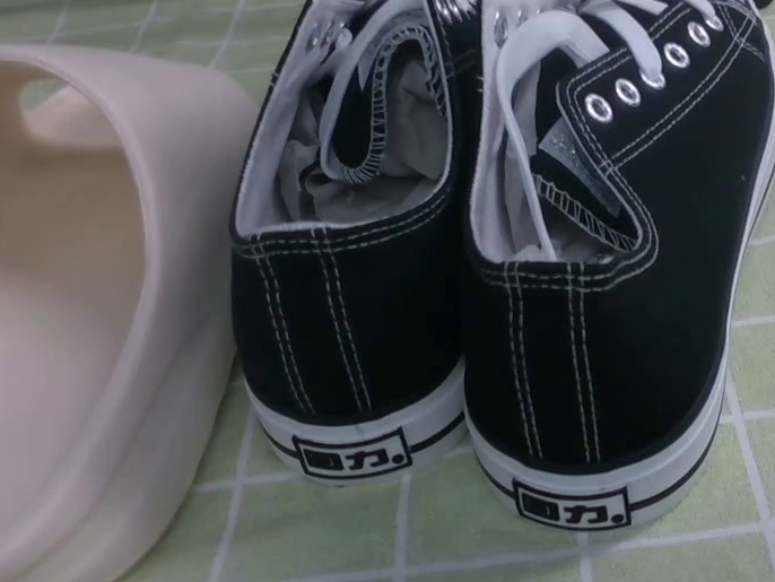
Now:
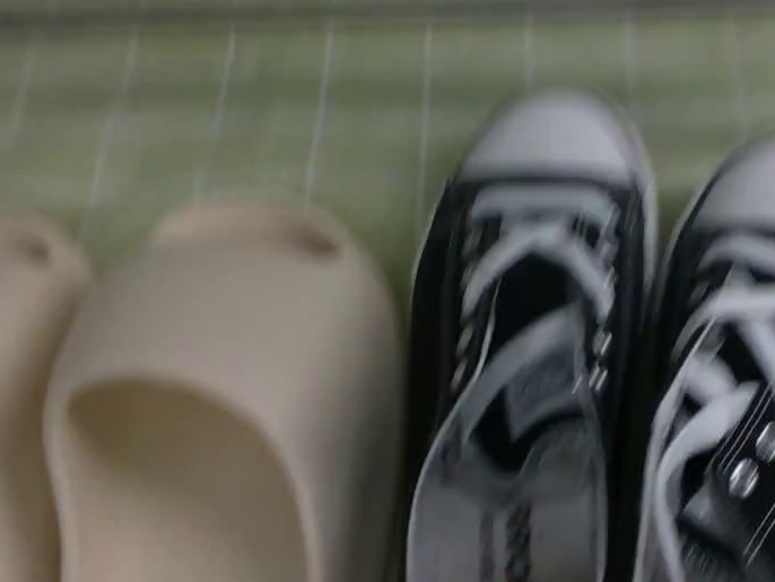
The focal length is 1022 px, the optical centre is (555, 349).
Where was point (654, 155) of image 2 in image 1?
hidden
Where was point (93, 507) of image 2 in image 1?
out of view
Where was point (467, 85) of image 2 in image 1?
hidden
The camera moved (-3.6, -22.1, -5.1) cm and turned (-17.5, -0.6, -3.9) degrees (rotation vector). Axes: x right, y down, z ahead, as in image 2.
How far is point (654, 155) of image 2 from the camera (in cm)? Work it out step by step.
In image 1: hidden, so can't triangulate
Estimated depth ≈ 51.0 cm
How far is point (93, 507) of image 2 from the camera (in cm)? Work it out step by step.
In image 1: out of view, so can't triangulate
Estimated depth ≈ 34.0 cm
